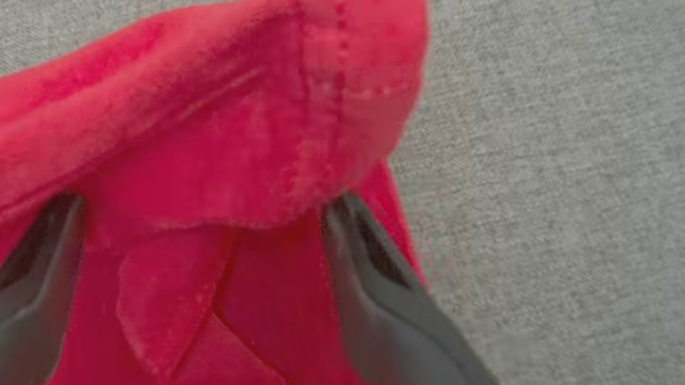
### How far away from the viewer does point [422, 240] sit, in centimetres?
12.6 cm

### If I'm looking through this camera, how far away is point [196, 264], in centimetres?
11.0 cm

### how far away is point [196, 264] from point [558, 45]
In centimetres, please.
9.2 cm

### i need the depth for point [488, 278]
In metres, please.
0.125 m

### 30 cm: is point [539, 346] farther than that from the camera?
no

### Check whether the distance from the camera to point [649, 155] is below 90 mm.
no

